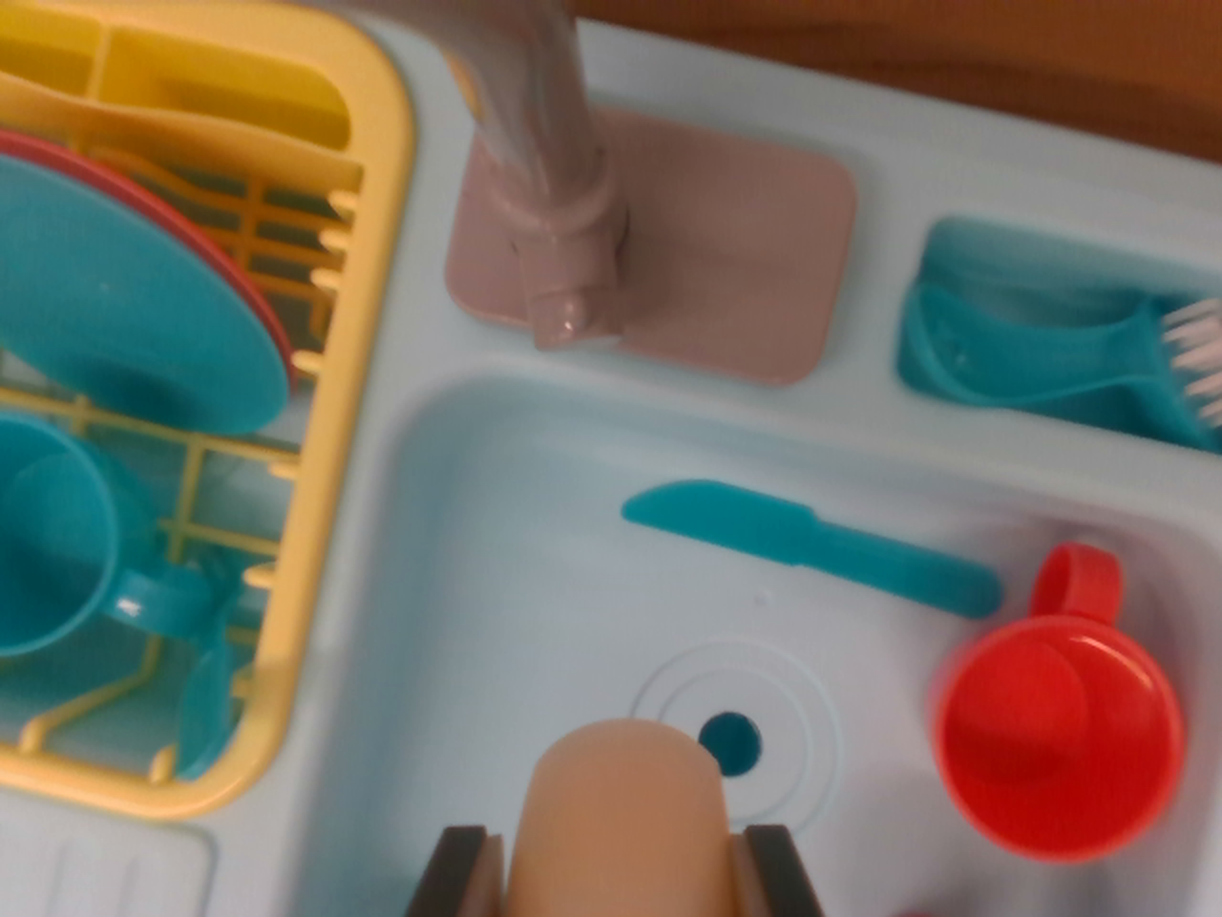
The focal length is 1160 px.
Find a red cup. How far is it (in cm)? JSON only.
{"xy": [1056, 725], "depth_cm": 31.9}
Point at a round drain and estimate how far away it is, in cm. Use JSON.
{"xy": [730, 744], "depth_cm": 32.7}
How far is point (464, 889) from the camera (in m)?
0.13
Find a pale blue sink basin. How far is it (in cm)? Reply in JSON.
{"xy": [497, 631], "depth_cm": 32.9}
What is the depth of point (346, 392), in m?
0.26
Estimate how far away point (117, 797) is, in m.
0.26
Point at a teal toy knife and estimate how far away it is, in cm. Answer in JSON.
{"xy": [810, 541], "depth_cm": 32.5}
